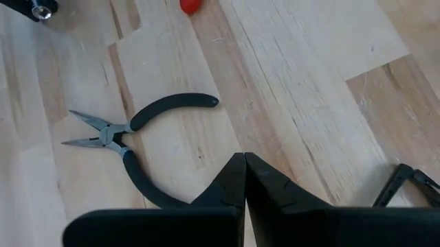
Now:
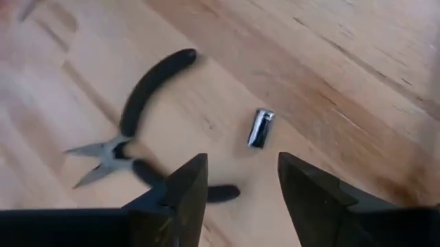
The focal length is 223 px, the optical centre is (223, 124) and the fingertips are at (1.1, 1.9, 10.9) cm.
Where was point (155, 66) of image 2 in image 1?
[184, 94]
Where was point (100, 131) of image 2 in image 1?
[112, 113]
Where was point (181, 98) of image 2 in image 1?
[189, 125]
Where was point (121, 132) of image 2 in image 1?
[129, 123]
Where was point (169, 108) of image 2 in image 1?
[176, 127]
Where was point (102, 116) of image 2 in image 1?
[120, 102]
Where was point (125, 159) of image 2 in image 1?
[121, 145]
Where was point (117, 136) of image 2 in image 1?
[124, 125]
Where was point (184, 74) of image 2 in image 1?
[201, 109]
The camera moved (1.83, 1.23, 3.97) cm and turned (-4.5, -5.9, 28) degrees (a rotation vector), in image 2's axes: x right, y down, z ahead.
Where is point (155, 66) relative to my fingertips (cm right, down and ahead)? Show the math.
In image 1: (184, 94)
Lens distortion: small
Corrected for the turn = (184, 94) rotated by (4.5, 5.9, -28) degrees = (193, 94)
Shift in x = 193 − 155 = 38 px
Pixels from centre = 193 − 223 = -30 px
Depth = (focal length × move right − pixels from centre × move ahead) / shift = (223 × 1.83 − (-30) × 3.97) / 38 = (408.09 − (-119.1)) / 38 = 527.19 / 38 = 13.9 cm
Right of the camera = (x − centre x) × depth / focal length = (155 − 223) × 13.9 / 223 = -4.2 cm
Down from the camera = (y − centre y) × depth / focal length = (66 − 124) × 13.9 / 223 = -3.6 cm
Offset = (right, down, depth) − fingertips = (-4.2, -3.6, 13.9) − (1.1, 1.9, 10.9) = (-5.3, -5.5, 3.0) cm
Would closing now pinch that exact spot? no
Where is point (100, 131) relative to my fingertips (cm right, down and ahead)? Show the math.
In image 1: (112, 113)
Lens distortion: small
Corrected for the turn = (112, 113) rotated by (4.5, 5.9, -28) degrees = (142, 143)
Shift in x = 142 − 100 = 42 px
Pixels from centre = 142 − 223 = -81 px
Depth = (focal length × move right − pixels from centre × move ahead) / shift = (223 × 1.83 − (-81) × 3.97) / 42 = (408.09 − (-321.57)) / 42 = 729.66 / 42 = 17.4 cm
Right of the camera = (x − centre x) × depth / focal length = (100 − 223) × 17.4 / 223 = -9.6 cm
Down from the camera = (y − centre y) × depth / focal length = (131 − 124) × 17.4 / 223 = 0.5 cm
Offset = (right, down, depth) − fingertips = (-9.6, 0.5, 17.4) − (1.1, 1.9, 10.9) = (-10.7, -1.4, 6.5) cm
Would closing now pinch that exact spot? no
